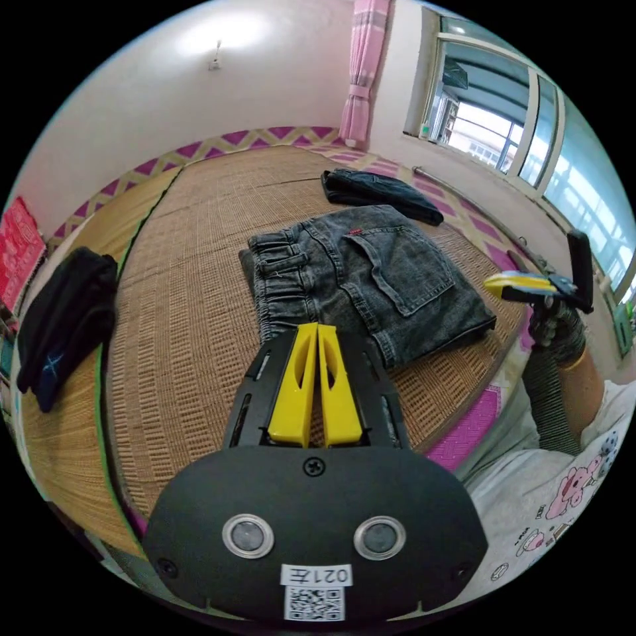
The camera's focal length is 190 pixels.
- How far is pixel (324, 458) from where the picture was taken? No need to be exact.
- Pixel (324, 458) is at a depth of 5cm.
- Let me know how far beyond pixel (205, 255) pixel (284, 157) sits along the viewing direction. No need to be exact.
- Compared with pixel (205, 255), pixel (284, 157) is farther from the lens by 48cm.
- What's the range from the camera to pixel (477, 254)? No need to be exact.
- In camera coordinates, pixel (477, 254) has a depth of 36cm.
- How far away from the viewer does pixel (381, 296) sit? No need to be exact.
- Pixel (381, 296) sits 19cm from the camera.
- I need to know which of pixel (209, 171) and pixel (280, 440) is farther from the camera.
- Between pixel (209, 171) and pixel (280, 440), the greater distance from the camera belongs to pixel (209, 171).
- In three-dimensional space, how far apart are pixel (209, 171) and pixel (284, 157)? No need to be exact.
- In the real scene, pixel (209, 171) and pixel (284, 157) are separated by 40cm, point to point.
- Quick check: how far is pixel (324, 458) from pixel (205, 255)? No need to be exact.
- Straight-line distance, pixel (324, 458) to pixel (205, 255): 34cm.
